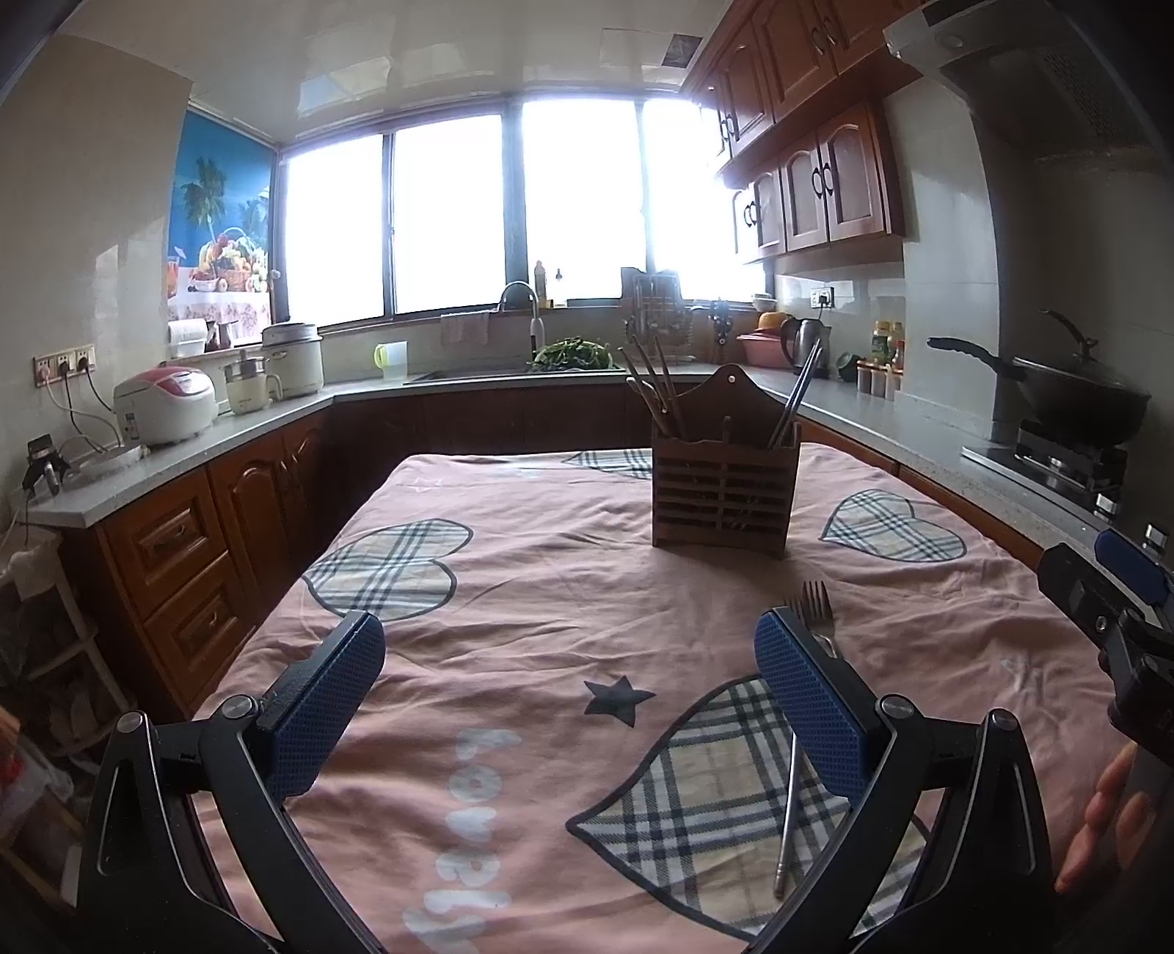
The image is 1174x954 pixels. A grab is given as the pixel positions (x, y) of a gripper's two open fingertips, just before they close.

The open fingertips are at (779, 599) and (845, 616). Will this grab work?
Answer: No

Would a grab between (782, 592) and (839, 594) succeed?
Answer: Yes

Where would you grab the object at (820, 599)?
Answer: [[790, 596], [834, 597]]

